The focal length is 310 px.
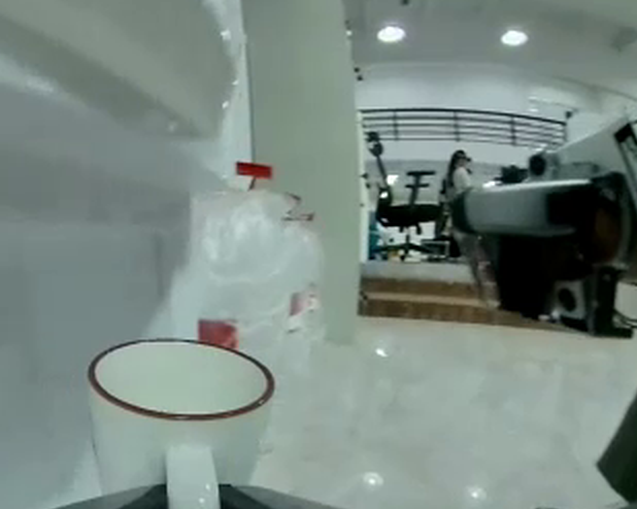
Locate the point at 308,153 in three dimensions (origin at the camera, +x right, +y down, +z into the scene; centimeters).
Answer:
(-2.8, -40.2, 131.6)

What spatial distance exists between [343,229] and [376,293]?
825 mm

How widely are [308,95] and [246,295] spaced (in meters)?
1.083

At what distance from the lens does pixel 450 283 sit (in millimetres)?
2008

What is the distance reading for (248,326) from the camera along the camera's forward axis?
503mm

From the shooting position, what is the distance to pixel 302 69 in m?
1.319

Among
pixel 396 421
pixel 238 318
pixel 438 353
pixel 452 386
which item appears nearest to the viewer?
pixel 238 318

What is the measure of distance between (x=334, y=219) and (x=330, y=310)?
1.164ft

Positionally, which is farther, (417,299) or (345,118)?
(417,299)

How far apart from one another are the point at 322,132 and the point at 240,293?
988 millimetres

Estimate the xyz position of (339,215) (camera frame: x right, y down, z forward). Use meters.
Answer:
(0.081, -0.151, 1.304)

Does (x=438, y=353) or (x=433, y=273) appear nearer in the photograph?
(x=438, y=353)

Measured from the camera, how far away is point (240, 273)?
50.5cm

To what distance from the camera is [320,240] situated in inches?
51.35

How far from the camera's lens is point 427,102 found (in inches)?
240.54

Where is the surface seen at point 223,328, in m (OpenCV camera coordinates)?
(-0.145, 0.116, 0.474)

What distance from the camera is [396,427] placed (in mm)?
684

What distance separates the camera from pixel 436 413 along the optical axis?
77.2 cm

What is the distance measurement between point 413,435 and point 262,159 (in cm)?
112.0

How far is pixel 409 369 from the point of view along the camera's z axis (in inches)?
41.62

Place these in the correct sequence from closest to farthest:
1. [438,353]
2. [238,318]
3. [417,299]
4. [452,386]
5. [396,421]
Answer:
[238,318]
[396,421]
[452,386]
[438,353]
[417,299]

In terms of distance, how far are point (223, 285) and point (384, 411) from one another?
53.4 cm

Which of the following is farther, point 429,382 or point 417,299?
point 417,299
